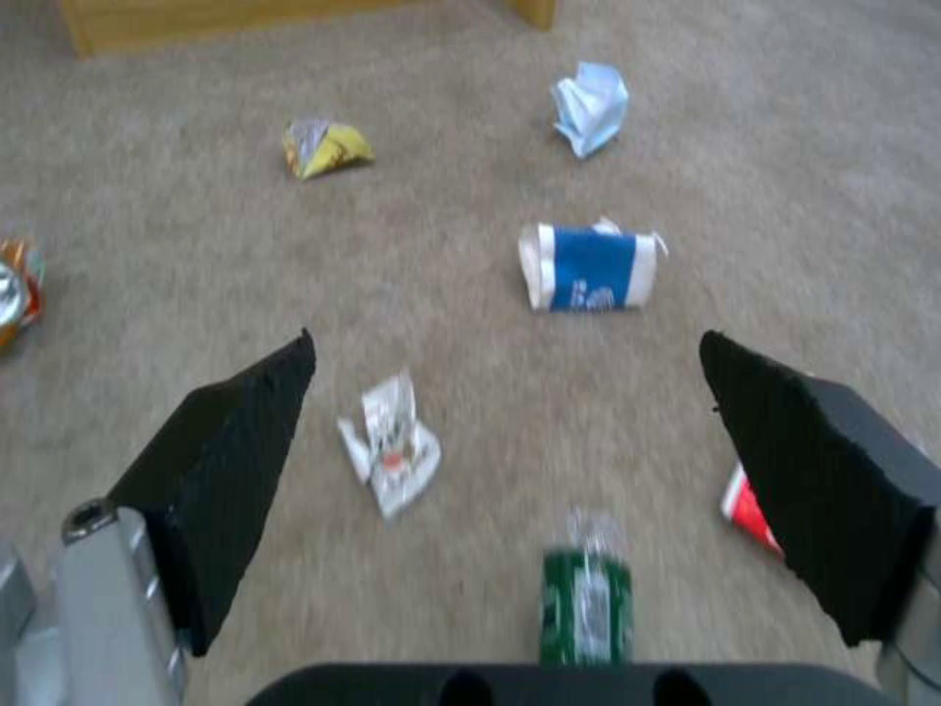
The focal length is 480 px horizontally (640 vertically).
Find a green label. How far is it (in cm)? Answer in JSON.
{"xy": [586, 586], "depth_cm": 28.3}
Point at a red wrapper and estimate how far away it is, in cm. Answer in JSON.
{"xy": [740, 503], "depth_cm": 36.1}
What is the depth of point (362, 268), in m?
0.482
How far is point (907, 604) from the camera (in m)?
0.071
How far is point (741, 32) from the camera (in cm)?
95.3
